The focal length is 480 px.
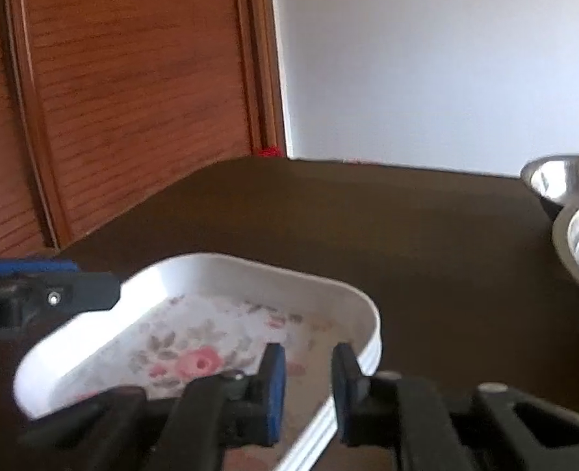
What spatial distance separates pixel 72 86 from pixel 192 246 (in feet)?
2.021

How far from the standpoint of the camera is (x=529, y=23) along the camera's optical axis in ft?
5.387

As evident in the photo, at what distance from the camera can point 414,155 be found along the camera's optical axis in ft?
7.131

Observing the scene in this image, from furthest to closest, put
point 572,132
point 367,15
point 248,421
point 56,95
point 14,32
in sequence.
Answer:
point 367,15 > point 572,132 > point 56,95 > point 14,32 > point 248,421

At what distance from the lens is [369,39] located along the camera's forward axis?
205.3cm

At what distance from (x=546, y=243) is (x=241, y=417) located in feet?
1.147

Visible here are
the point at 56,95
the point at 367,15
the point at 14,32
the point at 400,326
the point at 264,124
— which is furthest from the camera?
the point at 367,15

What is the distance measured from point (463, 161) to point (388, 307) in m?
1.920

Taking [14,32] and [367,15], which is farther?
[367,15]

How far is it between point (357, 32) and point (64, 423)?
2.243 m

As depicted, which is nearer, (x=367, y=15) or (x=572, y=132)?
(x=572, y=132)

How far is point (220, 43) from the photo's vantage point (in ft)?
3.950

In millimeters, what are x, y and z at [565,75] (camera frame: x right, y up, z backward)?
(1106, 655, -1651)

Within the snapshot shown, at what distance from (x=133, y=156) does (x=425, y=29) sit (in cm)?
146.4

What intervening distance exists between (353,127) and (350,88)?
19.3 cm

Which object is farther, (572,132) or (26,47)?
(572,132)

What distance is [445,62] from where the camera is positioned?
1909mm

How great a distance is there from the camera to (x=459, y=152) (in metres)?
2.047

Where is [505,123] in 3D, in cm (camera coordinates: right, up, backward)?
(91.7, 48.3, -187.7)

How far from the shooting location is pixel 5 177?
777 mm

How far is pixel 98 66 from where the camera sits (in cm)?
89.3

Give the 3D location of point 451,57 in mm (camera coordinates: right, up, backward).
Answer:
(687, 765, -1888)

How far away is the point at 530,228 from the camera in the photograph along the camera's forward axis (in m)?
0.382
